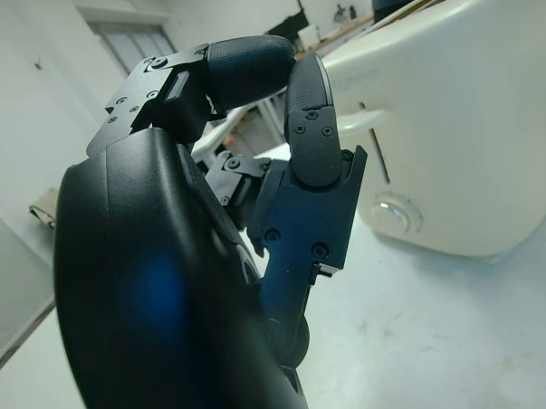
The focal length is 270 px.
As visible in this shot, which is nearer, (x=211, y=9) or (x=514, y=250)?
(x=514, y=250)

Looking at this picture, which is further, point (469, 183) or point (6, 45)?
point (6, 45)

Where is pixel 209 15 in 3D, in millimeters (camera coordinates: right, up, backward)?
(-629, 1872, -2609)

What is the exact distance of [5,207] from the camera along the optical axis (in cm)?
108.7

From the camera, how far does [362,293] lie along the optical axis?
206 millimetres

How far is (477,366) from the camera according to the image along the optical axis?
0.454 feet

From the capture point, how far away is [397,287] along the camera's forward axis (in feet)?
0.647

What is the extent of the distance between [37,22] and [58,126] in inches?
23.88

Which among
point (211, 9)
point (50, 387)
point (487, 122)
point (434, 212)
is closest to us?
point (487, 122)

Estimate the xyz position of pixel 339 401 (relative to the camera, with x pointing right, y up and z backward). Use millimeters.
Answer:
(37, -112, -155)

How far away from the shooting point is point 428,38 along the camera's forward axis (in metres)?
0.122

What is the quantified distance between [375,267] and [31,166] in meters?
1.592

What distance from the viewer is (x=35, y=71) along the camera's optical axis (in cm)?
132.5

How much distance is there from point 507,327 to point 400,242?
3.55 inches

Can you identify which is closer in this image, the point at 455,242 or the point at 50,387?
the point at 455,242

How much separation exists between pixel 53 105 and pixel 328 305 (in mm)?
1793

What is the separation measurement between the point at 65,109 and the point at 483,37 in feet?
6.132

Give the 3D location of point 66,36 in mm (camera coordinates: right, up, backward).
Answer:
(-1238, 1008, -1524)

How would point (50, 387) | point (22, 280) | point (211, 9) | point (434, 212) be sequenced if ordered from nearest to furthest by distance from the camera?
1. point (434, 212)
2. point (50, 387)
3. point (22, 280)
4. point (211, 9)

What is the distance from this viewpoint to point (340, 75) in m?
0.162

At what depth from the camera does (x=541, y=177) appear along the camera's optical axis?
158mm

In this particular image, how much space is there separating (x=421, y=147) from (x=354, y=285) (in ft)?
0.379

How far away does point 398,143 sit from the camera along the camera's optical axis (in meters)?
0.162
